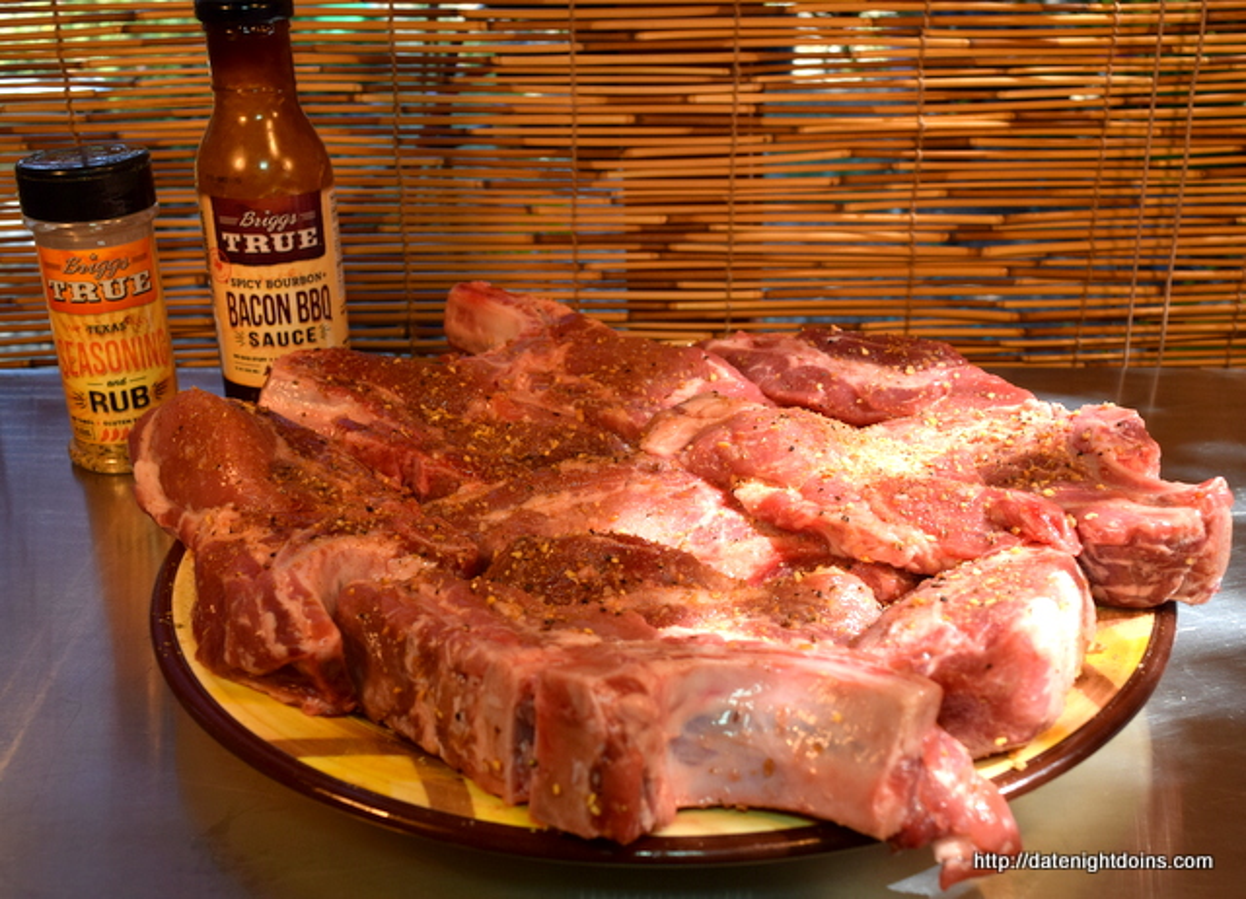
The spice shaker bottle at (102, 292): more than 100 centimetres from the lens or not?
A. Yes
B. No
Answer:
B.
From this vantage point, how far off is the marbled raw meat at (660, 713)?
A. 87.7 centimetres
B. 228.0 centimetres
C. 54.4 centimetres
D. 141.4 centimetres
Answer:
C.
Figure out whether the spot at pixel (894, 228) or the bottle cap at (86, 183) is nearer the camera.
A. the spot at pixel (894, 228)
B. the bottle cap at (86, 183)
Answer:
B.
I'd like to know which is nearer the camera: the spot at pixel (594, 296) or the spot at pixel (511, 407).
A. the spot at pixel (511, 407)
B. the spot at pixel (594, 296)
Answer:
A.
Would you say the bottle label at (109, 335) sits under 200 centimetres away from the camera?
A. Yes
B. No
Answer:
A.
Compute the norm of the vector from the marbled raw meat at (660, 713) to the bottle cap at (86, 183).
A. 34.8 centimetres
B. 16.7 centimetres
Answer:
A.
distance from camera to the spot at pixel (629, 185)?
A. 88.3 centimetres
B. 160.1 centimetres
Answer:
A.
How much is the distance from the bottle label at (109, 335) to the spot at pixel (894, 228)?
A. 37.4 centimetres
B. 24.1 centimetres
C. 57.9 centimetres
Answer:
A.
